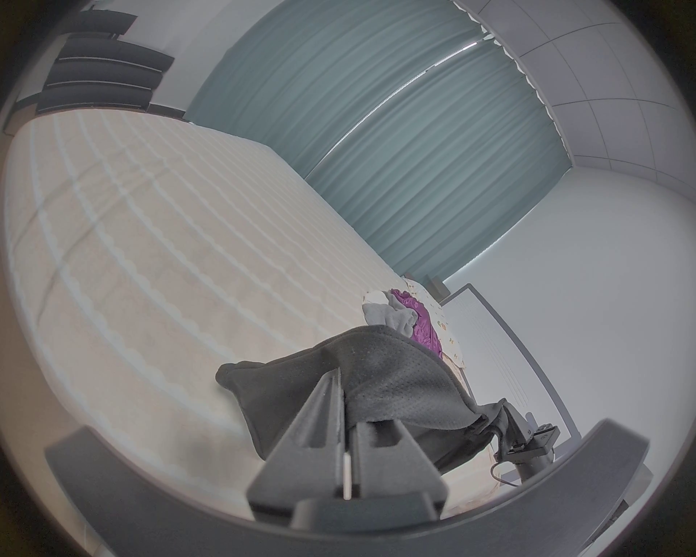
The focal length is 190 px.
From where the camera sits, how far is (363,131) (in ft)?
4.29

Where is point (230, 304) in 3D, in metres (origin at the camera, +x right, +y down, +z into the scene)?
(-0.179, 0.040, 0.258)

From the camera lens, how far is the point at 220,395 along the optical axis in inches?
6.70

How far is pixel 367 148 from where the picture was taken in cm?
137.9

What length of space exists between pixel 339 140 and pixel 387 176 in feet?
1.65

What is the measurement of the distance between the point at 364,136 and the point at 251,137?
1.02 m

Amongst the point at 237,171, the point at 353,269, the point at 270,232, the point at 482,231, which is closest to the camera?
the point at 270,232

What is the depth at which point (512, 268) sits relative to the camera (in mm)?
1284

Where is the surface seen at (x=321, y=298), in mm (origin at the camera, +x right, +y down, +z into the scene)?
(-64, 51, 461)

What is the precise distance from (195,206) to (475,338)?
5.272 feet

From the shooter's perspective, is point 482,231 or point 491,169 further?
point 482,231

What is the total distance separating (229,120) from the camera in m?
1.26

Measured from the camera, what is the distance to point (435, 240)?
67.60 inches

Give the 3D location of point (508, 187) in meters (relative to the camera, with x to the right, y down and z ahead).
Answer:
(1.578, -0.894, 1.379)

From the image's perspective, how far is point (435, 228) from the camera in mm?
1662

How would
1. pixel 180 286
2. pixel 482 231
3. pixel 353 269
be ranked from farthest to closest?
1. pixel 482 231
2. pixel 353 269
3. pixel 180 286

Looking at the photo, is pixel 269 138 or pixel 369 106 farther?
pixel 269 138

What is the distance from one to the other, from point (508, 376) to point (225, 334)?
134.8 centimetres

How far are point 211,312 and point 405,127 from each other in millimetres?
1797

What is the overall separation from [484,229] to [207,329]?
2.18 m

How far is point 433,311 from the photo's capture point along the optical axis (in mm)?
1161

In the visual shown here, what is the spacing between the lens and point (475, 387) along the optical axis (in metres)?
0.93

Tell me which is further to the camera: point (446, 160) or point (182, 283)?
point (446, 160)
